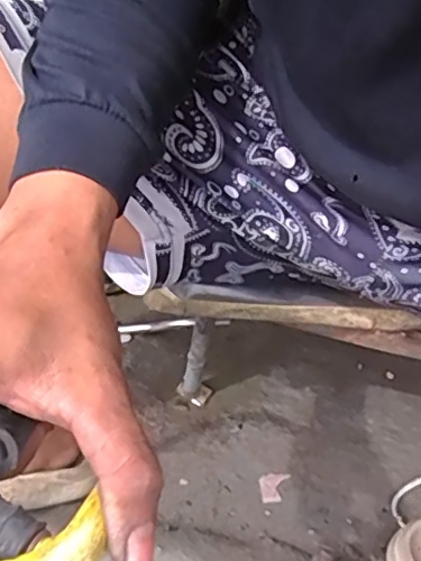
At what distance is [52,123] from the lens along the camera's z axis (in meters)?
0.301

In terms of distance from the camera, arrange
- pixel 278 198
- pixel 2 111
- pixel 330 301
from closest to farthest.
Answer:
pixel 2 111 < pixel 278 198 < pixel 330 301

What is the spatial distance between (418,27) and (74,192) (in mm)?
159

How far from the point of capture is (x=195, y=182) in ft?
1.383

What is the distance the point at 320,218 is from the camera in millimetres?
437

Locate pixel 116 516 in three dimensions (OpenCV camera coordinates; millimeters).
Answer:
(-31, 77, 214)

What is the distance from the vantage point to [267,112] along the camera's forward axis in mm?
436

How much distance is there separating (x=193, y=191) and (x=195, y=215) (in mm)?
24

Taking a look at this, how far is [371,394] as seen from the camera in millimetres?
833

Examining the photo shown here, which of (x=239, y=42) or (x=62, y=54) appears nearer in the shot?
(x=62, y=54)

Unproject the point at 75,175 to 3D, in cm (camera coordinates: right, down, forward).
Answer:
(-6.2, -4.9, 28.8)

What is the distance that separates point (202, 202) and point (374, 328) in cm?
23.3

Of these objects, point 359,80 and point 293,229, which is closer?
point 359,80

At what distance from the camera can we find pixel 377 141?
33.2 centimetres

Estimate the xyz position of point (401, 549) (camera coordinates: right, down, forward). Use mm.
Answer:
(182, 257, 654)

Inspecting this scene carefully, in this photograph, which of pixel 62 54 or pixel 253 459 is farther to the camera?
pixel 253 459

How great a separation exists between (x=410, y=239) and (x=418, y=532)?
0.376 m

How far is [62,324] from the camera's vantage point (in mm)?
243

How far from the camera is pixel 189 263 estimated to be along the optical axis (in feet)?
1.574

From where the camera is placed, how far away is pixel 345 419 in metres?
0.813

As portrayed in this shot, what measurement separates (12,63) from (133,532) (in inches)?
10.95

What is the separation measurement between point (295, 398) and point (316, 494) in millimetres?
118

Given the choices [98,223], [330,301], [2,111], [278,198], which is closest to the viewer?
[98,223]
